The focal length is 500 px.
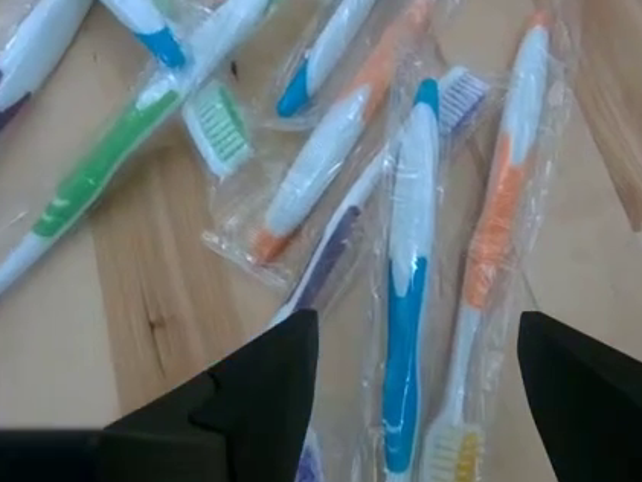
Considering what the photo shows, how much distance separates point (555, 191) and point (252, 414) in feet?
0.463

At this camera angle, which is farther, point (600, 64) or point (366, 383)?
point (600, 64)

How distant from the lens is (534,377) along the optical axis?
9.3cm

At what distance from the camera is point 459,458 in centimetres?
14.0

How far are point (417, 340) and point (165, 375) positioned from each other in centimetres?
7.5

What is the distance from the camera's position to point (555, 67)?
18.0cm

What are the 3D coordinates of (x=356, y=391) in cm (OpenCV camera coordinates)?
(1.1, 4.5, 14.9)

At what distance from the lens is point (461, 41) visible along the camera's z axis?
0.183m

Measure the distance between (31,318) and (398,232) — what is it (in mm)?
114

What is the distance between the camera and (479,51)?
183 mm

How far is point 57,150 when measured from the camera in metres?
0.173

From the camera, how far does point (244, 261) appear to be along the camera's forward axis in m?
0.160

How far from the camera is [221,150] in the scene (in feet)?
0.533

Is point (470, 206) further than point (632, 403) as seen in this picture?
Yes

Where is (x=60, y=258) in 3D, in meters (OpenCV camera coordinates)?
(-0.081, 0.006, 0.163)

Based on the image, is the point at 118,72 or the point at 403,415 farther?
the point at 118,72

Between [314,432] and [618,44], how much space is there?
0.182 meters
